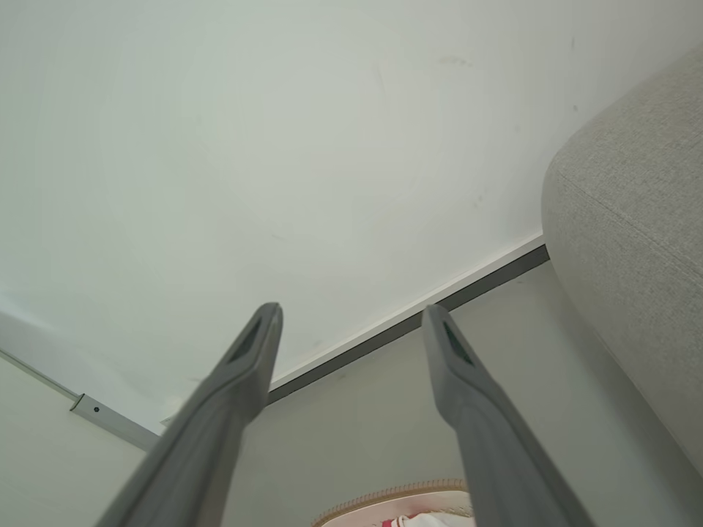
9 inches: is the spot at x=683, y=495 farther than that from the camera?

Yes.

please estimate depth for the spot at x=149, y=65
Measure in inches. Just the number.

22.4

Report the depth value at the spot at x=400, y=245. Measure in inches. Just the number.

28.3

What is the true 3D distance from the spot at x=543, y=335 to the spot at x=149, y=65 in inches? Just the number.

30.9

